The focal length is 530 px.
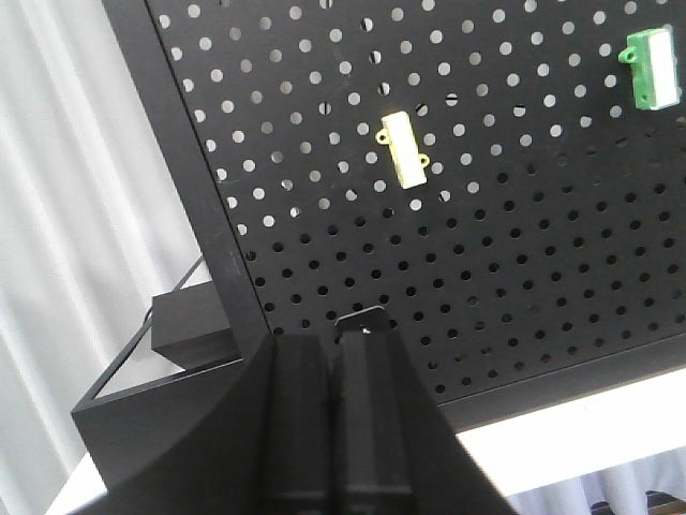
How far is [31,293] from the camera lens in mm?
1010

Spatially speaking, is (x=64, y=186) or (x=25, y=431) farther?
(x=25, y=431)

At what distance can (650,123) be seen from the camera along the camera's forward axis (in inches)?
10.66

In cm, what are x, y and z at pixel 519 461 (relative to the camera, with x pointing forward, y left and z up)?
(29.3, -10.3, -12.5)

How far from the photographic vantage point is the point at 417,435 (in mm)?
76

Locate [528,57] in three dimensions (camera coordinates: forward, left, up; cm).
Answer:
(26.2, -9.7, 8.7)

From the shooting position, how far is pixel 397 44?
25.9cm

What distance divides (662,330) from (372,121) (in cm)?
20.1

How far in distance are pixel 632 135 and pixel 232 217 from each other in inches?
8.27

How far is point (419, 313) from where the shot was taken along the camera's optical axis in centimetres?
29.7

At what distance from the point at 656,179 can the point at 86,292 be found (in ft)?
3.215

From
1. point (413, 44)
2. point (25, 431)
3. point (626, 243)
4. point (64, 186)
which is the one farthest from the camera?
point (25, 431)

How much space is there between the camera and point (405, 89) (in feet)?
0.866

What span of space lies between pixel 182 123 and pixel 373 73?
0.322 feet

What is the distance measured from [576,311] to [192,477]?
27.5 centimetres

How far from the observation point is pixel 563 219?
0.281m

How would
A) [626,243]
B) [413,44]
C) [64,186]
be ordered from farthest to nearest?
1. [64,186]
2. [626,243]
3. [413,44]

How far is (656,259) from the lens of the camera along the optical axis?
11.33 inches

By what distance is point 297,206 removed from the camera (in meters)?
0.277

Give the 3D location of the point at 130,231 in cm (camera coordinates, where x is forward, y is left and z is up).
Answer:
(99.5, 37.8, 0.5)

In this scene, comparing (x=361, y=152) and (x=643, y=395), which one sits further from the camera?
(x=643, y=395)

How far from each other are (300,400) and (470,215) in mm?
211

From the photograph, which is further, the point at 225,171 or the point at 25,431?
the point at 25,431
